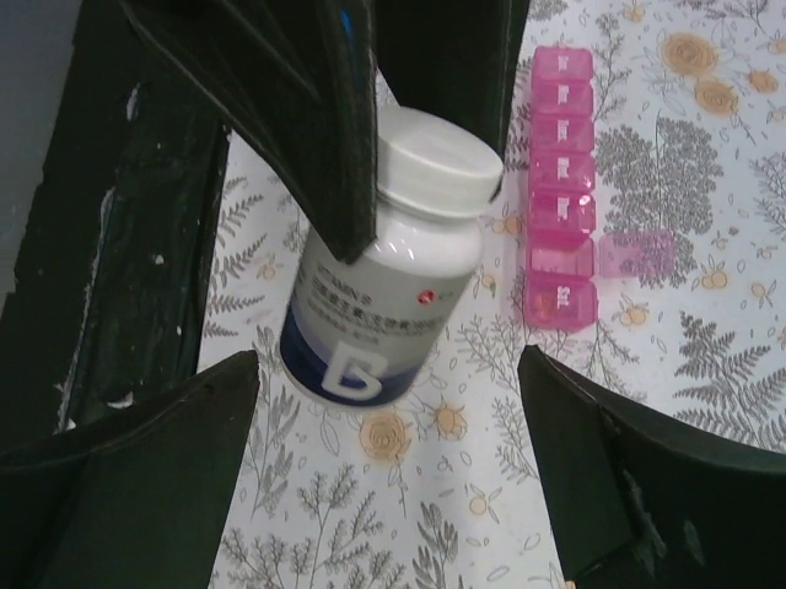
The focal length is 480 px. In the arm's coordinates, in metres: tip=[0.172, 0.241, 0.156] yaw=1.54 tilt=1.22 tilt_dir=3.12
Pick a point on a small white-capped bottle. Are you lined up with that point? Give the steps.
Small white-capped bottle: pixel (364, 322)
Where the gripper would land if lowered vertically: (389, 361)
Error right in the image ≈ -0.006 m
Error up in the image ≈ 0.006 m
Image right, in the arm's axes = (cos(yaw), sin(yaw)) = (cos(1.54), sin(1.54)) = (0.031, 1.000)
Image up, in the arm's axes = (-sin(yaw), cos(yaw)) = (-1.000, 0.031)
Move = error right · image right + error up · image up = -0.006 · (0.031, 1.000) + 0.006 · (-1.000, 0.031) = (-0.006, -0.006) m
Goal = tip + move = (0.172, 0.241) + (-0.006, -0.006) = (0.166, 0.235) m
Distance to move = √((-0.006)² + (-0.006)²) = 0.008 m
Lined up (within 0.02 m)? 0.008 < 0.02, so yes
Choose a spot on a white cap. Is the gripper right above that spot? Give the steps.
White cap: pixel (435, 168)
Where the gripper would land if lowered vertically: (389, 361)
Error right in the image ≈ 0.011 m
Error up in the image ≈ 0.032 m
Image right, in the arm's axes = (cos(yaw), sin(yaw)) = (cos(1.54), sin(1.54)) = (0.031, 1.000)
Image up, in the arm's axes = (-sin(yaw), cos(yaw)) = (-1.000, 0.031)
Move = error right · image right + error up · image up = 0.011 · (0.031, 1.000) + 0.032 · (-1.000, 0.031) = (-0.032, 0.012) m
Goal = tip + move = (0.172, 0.241) + (-0.032, 0.012) = (0.140, 0.253) m
Distance to move = √((-0.032)² + 0.012²) = 0.034 m
Lined up (within 0.02 m)? 0.034 ≥ 0.02, so no
